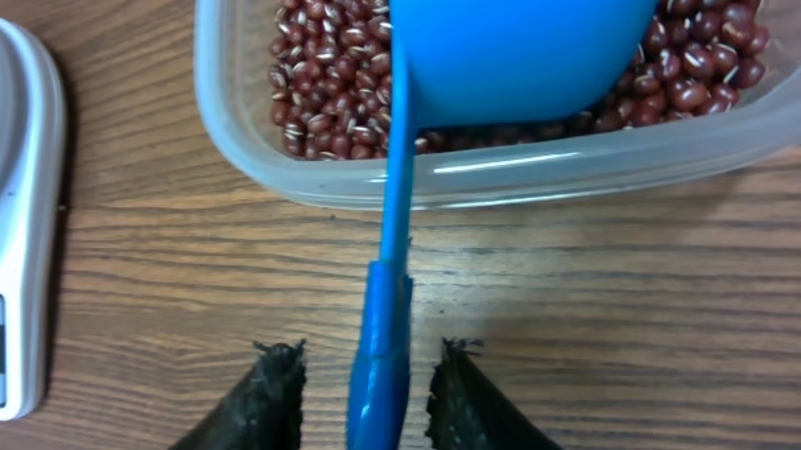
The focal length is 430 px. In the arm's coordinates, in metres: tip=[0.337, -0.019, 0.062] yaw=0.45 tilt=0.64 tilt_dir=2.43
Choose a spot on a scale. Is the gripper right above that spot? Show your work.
Scale: at (13, 141)
Where the gripper would land: (430, 329)
Error right in the picture ≈ -0.206 m
Error up in the picture ≈ 0.085 m
Picture right, in the arm's axes = (cos(yaw), sin(yaw)) = (cos(0.45), sin(0.45)) = (0.900, 0.435)
Picture up, in the arm's axes = (-sin(yaw), cos(yaw)) = (-0.435, 0.900)
Move = error right × picture right + error up × picture up = -0.206 × (0.900, 0.435) + 0.085 × (-0.435, 0.900) = (-0.222, -0.013) m
Goal = tip + move = (0.337, -0.019) + (-0.222, -0.013) = (0.115, -0.032) m
Distance to move = √((-0.222)² + (-0.013)²) = 0.222 m
Lined up (within 0.02 m)? 0.222 ≥ 0.02, so no
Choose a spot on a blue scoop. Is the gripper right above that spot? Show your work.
Blue scoop: at (515, 42)
Where the gripper would land: (430, 329)
Error right in the picture ≈ 0.032 m
Error up in the picture ≈ 0.063 m
Picture right, in the arm's axes = (cos(yaw), sin(yaw)) = (cos(0.45), sin(0.45)) = (0.900, 0.435)
Picture up, in the arm's axes = (-sin(yaw), cos(yaw)) = (-0.435, 0.900)
Move = error right × picture right + error up × picture up = 0.032 × (0.900, 0.435) + 0.063 × (-0.435, 0.900) = (0.001, 0.071) m
Goal = tip + move = (0.337, -0.019) + (0.001, 0.071) = (0.338, 0.052) m
Distance to move = √(0.001² + 0.071²) = 0.071 m
Lined up (within 0.02 m)? 0.071 ≥ 0.02, so no
